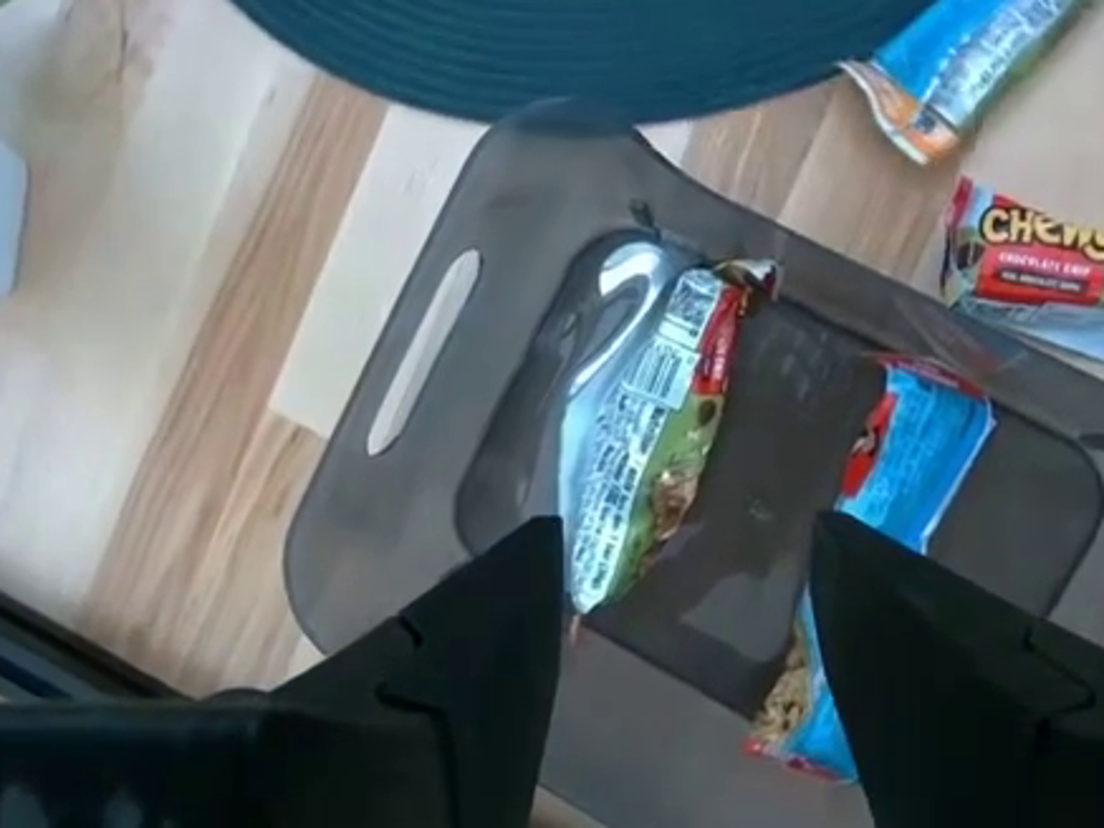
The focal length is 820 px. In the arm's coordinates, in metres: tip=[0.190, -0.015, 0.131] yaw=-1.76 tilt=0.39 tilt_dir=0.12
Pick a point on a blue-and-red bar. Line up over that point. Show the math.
Blue-and-red bar: at (903, 465)
Spot straight below the gripper: (709, 485)
Error right in the picture ≈ 0.051 m
Error up in the picture ≈ 0.008 m
Picture right, in the arm's axes = (cos(yaw), sin(yaw)) = (cos(-1.76), sin(-1.76)) = (-0.188, -0.982)
Picture up, in the arm's axes = (-sin(yaw), cos(yaw)) = (0.982, -0.188)
Move = error right × picture right + error up × picture up = 0.051 × (-0.188, -0.982) + 0.008 × (0.982, -0.188) = (-0.002, -0.052) m
Target = tip + move = (0.190, -0.015) + (-0.002, -0.052) = (0.188, -0.067) m
Length of the move = √((-0.002)² + (-0.052)²) = 0.052 m
Already lined up (within 0.02 m)? 0.052 ≥ 0.02, so no
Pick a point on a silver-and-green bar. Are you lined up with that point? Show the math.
Silver-and-green bar: at (650, 417)
Spot straight below the gripper: (709, 485)
Error right in the picture ≈ -0.015 m
Error up in the picture ≈ 0.021 m
Picture right, in the arm's axes = (cos(yaw), sin(yaw)) = (cos(-1.76), sin(-1.76)) = (-0.188, -0.982)
Picture up, in the arm's axes = (-sin(yaw), cos(yaw)) = (0.982, -0.188)
Move = error right × picture right + error up × picture up = -0.015 × (-0.188, -0.982) + 0.021 × (0.982, -0.188) = (0.023, 0.011) m
Target = tip + move = (0.190, -0.015) + (0.023, 0.011) = (0.213, -0.004) m
Length of the move = √(0.023² + 0.011²) = 0.025 m
Lined up (within 0.02 m)? 0.025 ≥ 0.02, so no
